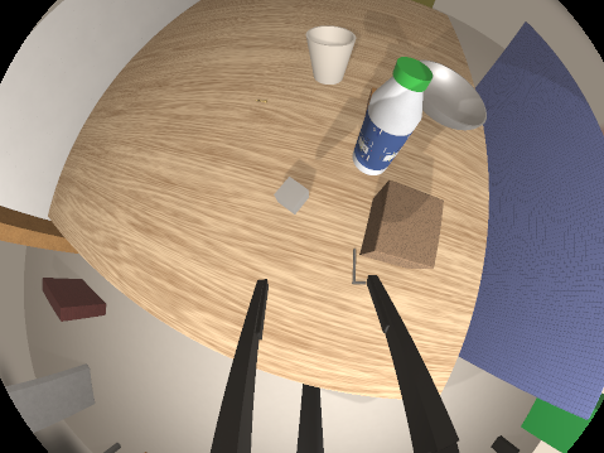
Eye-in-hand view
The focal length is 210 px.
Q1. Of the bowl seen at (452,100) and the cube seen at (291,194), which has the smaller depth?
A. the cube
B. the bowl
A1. A.

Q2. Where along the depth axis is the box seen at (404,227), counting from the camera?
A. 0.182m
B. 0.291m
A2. A.

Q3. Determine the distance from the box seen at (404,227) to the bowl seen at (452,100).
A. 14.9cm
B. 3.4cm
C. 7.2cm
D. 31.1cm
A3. D.

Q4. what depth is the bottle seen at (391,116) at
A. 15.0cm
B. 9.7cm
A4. A.

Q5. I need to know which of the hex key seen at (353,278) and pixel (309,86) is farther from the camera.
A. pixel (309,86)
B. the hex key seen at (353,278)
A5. A.

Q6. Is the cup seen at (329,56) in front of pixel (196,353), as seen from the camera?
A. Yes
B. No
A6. A.

